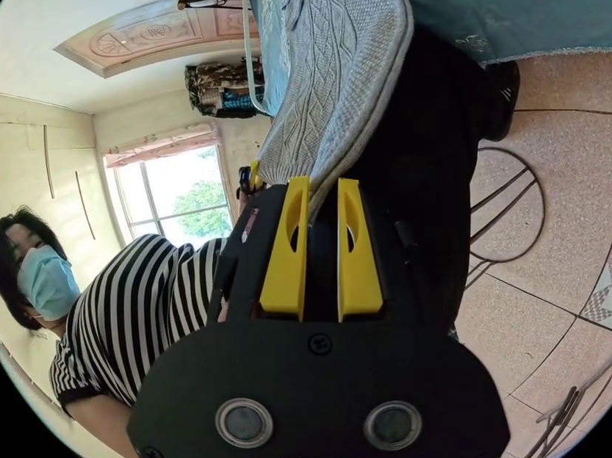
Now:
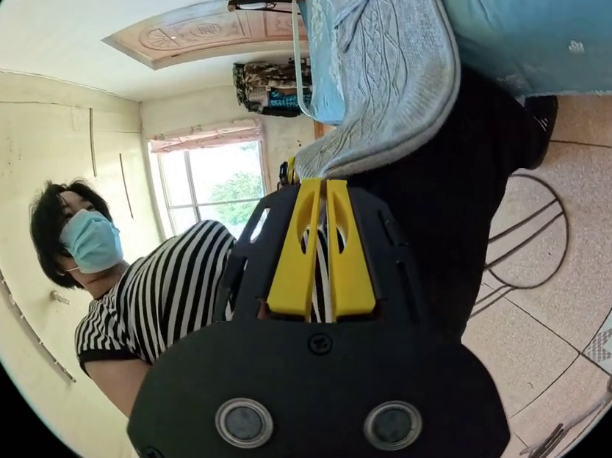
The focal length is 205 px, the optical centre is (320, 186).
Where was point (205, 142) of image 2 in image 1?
[160, 151]
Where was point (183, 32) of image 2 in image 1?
[133, 36]
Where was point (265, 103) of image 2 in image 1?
[219, 105]
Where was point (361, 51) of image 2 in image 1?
[308, 25]
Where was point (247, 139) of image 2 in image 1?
[203, 144]
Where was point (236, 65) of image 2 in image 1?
[188, 67]
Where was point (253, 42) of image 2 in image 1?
[204, 43]
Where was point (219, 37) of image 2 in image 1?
[169, 39]
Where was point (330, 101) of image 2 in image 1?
[282, 90]
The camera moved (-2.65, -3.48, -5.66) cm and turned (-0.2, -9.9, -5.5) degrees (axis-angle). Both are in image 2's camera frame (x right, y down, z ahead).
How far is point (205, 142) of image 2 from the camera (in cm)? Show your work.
Match in image 1: (160, 151)
Lens distortion: too large to triangulate
Estimated depth ~ 302.1 cm
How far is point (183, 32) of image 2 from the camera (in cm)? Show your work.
Match in image 1: (133, 36)
Lens distortion: too large to triangulate
Estimated depth ~ 138.9 cm
